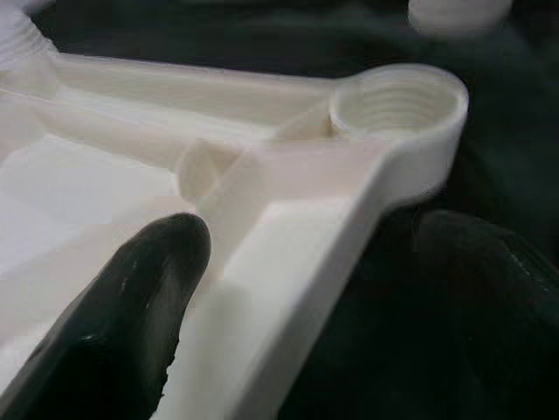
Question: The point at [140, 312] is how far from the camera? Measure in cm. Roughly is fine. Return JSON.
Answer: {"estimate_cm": 6}

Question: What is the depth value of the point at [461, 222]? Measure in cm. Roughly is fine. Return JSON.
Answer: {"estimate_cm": 8}

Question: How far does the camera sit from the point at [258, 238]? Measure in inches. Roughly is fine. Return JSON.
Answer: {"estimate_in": 6}

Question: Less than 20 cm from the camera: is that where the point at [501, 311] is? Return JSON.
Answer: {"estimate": true}

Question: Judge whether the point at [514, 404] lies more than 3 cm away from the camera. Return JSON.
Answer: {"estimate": true}

